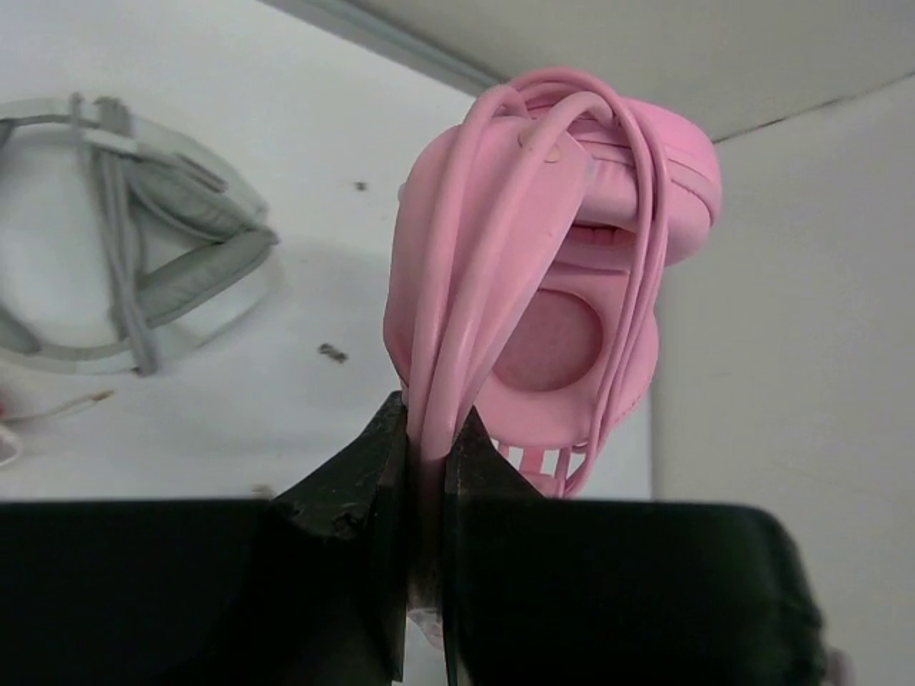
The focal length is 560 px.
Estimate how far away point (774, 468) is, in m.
0.749
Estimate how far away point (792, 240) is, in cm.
75.2
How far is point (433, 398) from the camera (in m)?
0.108
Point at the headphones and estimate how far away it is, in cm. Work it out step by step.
Location: (147, 172)
Edges: (138, 117), (138, 370)
Size in the image = 370 - 117 = 253 px
Real size ≈ 16.2 cm
Depth = focal length * real size / size in the image = 560 * 16.2 / 253 = 35.9 cm
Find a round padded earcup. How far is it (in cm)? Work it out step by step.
Location: (186, 282)
Edges: (141, 308), (269, 235)
Size in the image = sqrt((269 - 141)^2 + (308 - 235)^2) = 147 px
Real size ≈ 9.8 cm
Depth = focal length * real size / size in the image = 560 * 9.8 / 147 = 37.3 cm
